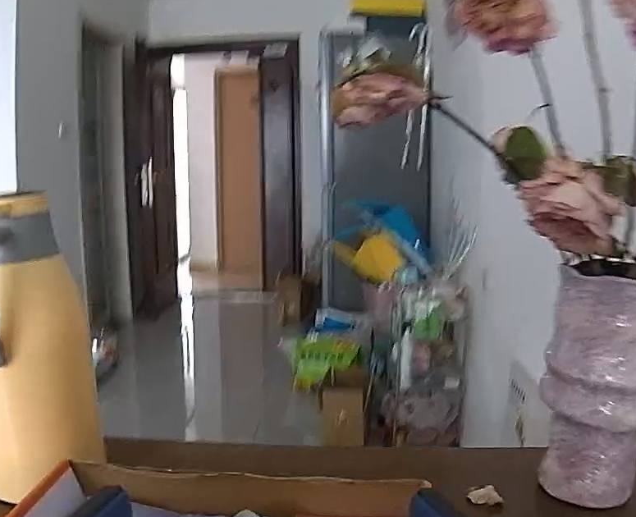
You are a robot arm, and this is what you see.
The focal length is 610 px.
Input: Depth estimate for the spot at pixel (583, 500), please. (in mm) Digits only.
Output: 547
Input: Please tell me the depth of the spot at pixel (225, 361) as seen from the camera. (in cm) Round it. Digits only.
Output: 344
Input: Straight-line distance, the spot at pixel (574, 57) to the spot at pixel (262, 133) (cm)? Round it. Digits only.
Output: 377
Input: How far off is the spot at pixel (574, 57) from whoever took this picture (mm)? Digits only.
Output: 1147
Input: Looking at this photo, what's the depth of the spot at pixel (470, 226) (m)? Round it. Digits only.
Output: 2.17
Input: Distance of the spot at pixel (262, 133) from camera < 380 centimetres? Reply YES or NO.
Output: NO
